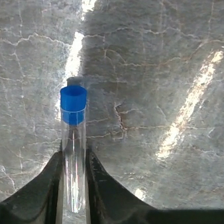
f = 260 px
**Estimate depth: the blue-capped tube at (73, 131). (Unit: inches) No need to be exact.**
About 5 inches

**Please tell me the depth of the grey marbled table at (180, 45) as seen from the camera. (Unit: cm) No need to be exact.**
About 12 centimeters

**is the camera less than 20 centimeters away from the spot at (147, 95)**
Yes

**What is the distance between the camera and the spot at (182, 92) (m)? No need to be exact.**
About 0.13 meters

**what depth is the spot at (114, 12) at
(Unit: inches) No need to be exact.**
About 4 inches

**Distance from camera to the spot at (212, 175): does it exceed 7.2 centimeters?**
Yes

